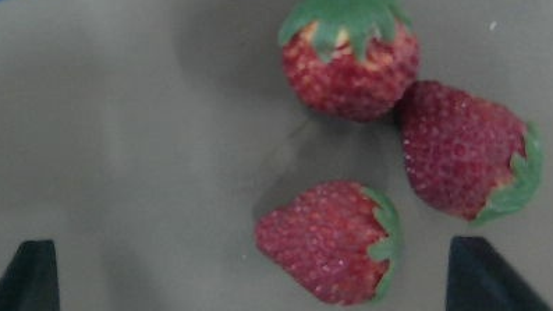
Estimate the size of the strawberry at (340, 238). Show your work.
Physical size ≈ 3.0 cm
Opposite edges: (293, 199), (389, 279)
Apparent size = √((389 − 293)² + (279 − 199)²) = 125 px
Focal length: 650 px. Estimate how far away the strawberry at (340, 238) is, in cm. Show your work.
Depth = focal length × physical size ÷ apparent size = 650 × 3.0 ÷ 125 = 15.6 cm
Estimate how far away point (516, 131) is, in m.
0.159
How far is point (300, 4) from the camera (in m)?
0.152
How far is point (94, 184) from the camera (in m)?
0.169
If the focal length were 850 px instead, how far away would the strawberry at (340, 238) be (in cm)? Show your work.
Depth = focal length × physical size ÷ apparent size = 850 × 3.0 ÷ 125 = 20.4 cm
